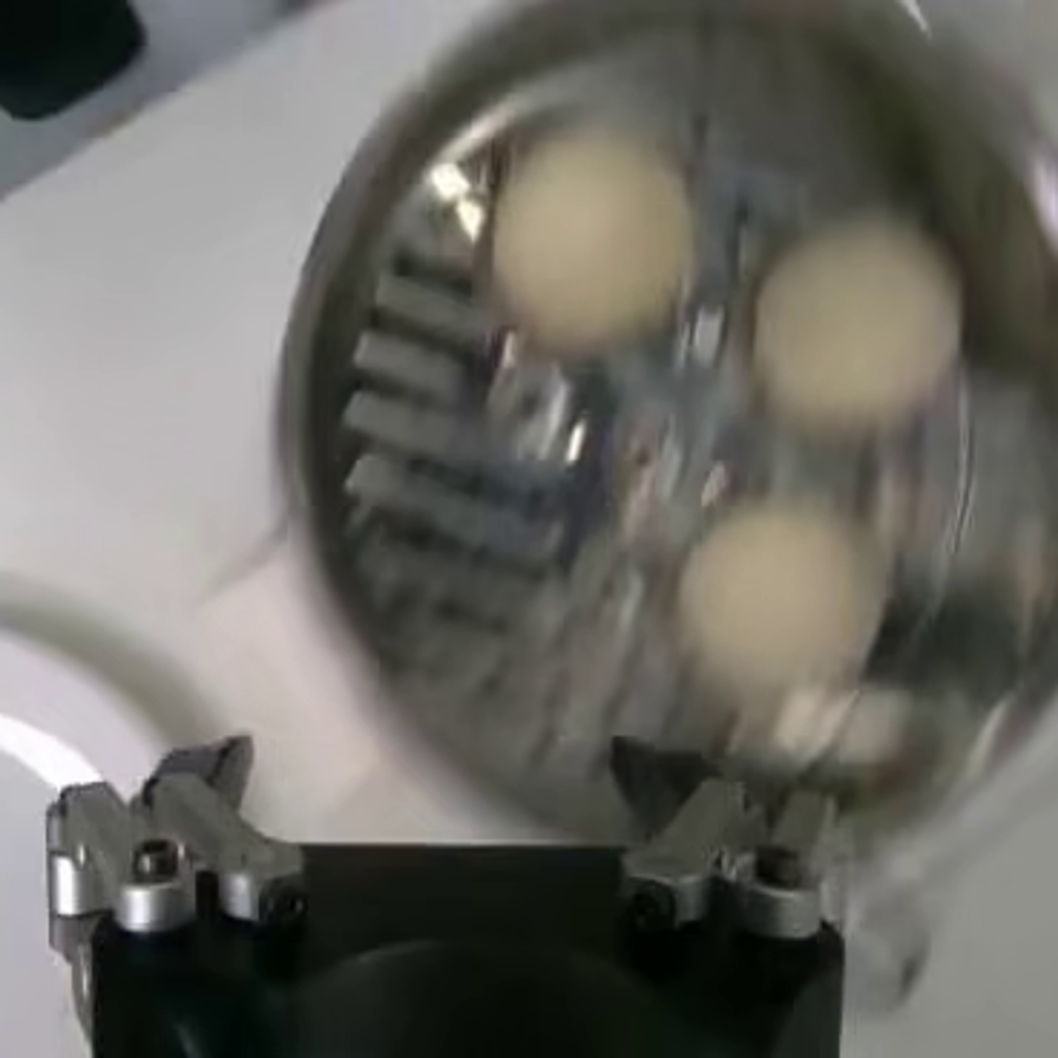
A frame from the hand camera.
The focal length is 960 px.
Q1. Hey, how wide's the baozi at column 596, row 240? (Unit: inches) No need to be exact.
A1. approx. 3 inches

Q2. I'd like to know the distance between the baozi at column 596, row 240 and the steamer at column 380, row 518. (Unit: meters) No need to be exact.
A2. approx. 0.13 meters

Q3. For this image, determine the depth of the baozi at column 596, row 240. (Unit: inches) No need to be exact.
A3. approx. 14 inches

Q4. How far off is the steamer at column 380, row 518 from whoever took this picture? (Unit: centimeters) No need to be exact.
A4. approx. 35 centimeters

